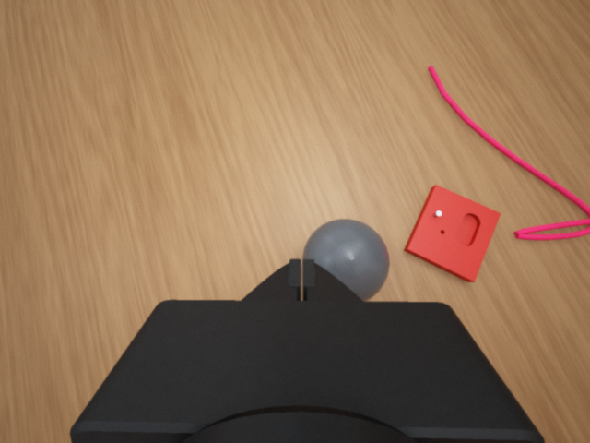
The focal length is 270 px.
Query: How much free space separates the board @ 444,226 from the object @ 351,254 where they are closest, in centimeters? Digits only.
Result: 3
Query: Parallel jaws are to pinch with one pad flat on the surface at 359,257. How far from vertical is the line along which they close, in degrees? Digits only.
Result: 9
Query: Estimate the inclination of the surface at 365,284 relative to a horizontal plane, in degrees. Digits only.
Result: 38
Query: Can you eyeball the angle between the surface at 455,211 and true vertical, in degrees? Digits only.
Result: 90
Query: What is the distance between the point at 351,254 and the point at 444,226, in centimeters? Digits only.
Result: 11
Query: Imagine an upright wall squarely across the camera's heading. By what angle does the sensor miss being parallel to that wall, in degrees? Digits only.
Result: 77
